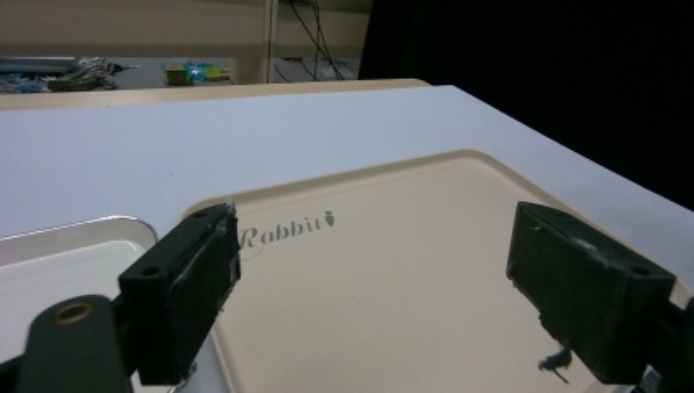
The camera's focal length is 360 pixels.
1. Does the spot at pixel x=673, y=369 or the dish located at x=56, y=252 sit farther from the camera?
dish located at x=56, y=252
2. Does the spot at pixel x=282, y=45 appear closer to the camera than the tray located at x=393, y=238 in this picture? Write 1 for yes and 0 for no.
0
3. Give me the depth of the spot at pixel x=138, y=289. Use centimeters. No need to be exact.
6
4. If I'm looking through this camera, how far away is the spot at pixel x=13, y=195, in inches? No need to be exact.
11
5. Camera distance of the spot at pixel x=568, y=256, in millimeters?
77
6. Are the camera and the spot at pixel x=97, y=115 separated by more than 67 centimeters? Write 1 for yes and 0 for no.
0
